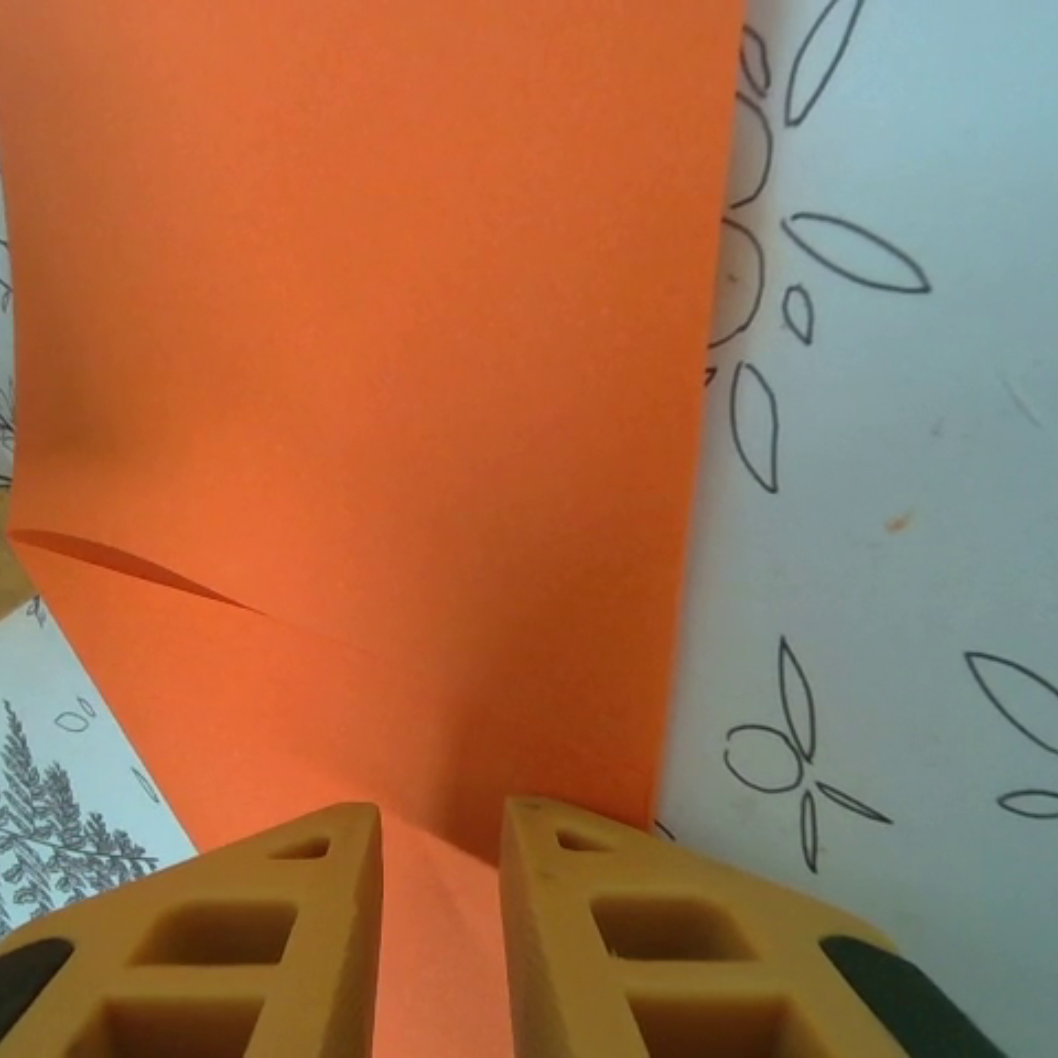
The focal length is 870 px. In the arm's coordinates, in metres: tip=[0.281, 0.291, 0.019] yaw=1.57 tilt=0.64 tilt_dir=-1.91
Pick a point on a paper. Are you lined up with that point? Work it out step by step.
Paper: pixel (369, 375)
Where the gripper would land if lowered vertically: (464, 826)
Error right in the picture: about -0.011 m
Error up in the picture: about 0.049 m
Picture right, in the arm's axes = (cos(yaw), sin(yaw)) = (cos(1.57), sin(1.57)) = (0.001, 1.000)
Picture up, in the arm's axes = (-sin(yaw), cos(yaw)) = (-1.000, 0.001)
Move = error right * picture right + error up * picture up = -0.011 * (0.001, 1.000) + 0.049 * (-1.000, 0.001) = (-0.049, -0.011) m
Target = tip + move = (0.281, 0.291) + (-0.049, -0.011) = (0.232, 0.280) m
Length of the move = sqrt((-0.049)^2 + (-0.011)^2) = 0.050 m
Lined up (within 0.02 m)? 0.050 >= 0.02, so no
